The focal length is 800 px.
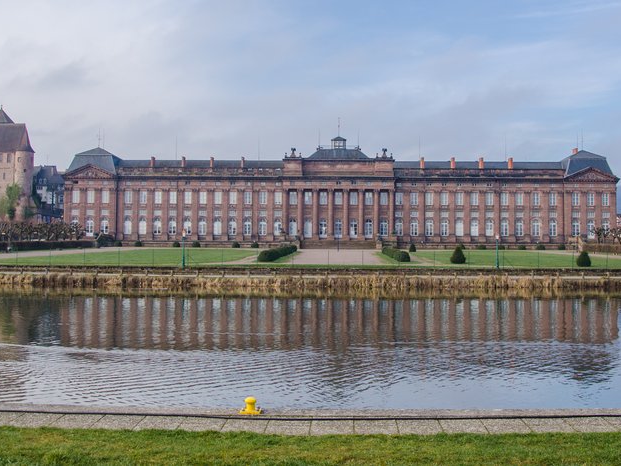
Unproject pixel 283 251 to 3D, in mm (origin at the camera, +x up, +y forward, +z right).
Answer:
(-1458, 62642, -2109)

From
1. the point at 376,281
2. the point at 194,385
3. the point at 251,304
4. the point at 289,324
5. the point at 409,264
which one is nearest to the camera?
the point at 194,385

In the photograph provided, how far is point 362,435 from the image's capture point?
34.0 feet

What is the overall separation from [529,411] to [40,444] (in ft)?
22.8

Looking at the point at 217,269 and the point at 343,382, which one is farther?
the point at 217,269

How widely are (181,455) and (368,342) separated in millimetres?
14921

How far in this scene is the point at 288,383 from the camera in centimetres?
1740

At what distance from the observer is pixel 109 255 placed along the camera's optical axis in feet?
206

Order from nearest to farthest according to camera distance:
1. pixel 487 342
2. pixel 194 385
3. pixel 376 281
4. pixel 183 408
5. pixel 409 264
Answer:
1. pixel 183 408
2. pixel 194 385
3. pixel 487 342
4. pixel 376 281
5. pixel 409 264

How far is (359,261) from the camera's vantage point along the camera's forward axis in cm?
5644

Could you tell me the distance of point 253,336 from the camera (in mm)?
24889

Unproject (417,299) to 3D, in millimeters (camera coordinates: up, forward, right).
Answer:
(-3191, 38001, 5134)

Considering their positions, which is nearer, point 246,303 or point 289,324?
point 289,324

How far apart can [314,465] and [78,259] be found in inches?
2002

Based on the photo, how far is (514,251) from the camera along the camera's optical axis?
3021 inches

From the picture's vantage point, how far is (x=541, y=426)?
35.5 ft

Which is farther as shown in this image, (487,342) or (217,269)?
(217,269)

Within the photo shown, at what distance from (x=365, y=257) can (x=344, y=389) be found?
4660cm

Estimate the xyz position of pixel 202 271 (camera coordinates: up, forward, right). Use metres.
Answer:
(-2.13, 44.17, -5.95)

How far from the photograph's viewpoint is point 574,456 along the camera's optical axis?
355 inches

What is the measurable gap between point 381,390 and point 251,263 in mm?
36055

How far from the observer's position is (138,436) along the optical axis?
1013 cm

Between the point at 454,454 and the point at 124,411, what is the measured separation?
5050mm
